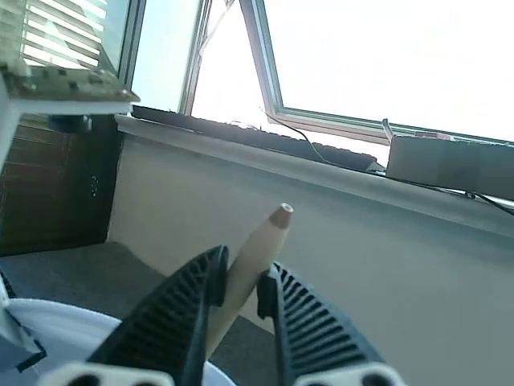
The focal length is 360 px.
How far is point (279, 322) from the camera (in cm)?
9.3
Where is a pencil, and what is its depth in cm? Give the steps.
Location: (257, 244)
Edges: (229, 268), (256, 286)
Apparent size = √((256 - 229)² + (286 - 268)²) = 32 px
Physical size ≈ 1.1 cm
Depth = focal length × physical size / apparent size = 360 × 1.1 / 32 = 12.4 cm
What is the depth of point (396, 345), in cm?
45.8
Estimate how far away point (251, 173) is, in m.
0.561
